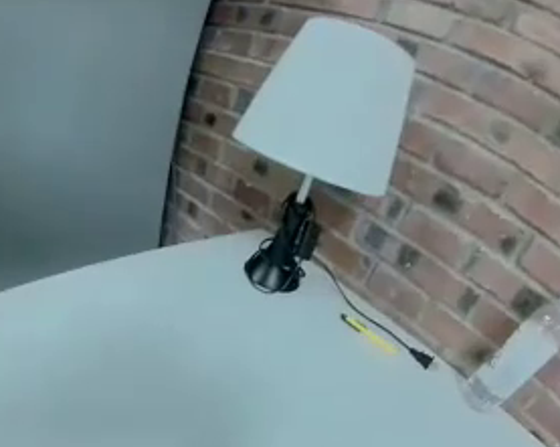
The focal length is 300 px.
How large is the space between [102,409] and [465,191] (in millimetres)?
536

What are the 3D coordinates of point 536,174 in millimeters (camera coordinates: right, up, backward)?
(353, 93, -369)

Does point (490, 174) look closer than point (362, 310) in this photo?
Yes

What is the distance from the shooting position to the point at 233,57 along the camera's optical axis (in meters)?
0.680

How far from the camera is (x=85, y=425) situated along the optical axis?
197mm

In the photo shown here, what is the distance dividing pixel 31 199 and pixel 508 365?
0.868 metres

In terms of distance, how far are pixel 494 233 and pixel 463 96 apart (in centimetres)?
20.7

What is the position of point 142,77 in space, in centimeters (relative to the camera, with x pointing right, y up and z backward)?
(-26.7, 30.2, -60.1)

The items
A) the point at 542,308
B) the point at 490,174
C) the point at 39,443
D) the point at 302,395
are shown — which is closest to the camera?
the point at 39,443

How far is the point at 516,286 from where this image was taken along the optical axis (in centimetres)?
38.6

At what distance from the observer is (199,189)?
31.30 inches

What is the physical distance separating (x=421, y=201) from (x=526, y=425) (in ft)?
1.420

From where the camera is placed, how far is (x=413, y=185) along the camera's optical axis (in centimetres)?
48.2

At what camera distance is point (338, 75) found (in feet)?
1.117

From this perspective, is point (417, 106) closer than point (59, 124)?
Yes

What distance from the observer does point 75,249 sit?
0.642m

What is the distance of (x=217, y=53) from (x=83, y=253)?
0.547 meters

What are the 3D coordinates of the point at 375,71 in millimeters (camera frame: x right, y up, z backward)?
(100, 172, -337)

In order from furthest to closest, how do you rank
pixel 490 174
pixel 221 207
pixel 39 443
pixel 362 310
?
1. pixel 221 207
2. pixel 362 310
3. pixel 490 174
4. pixel 39 443

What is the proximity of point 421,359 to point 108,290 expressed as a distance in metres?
0.472

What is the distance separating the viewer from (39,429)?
0.179 meters

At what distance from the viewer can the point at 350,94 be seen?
0.340m

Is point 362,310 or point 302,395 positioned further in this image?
point 362,310
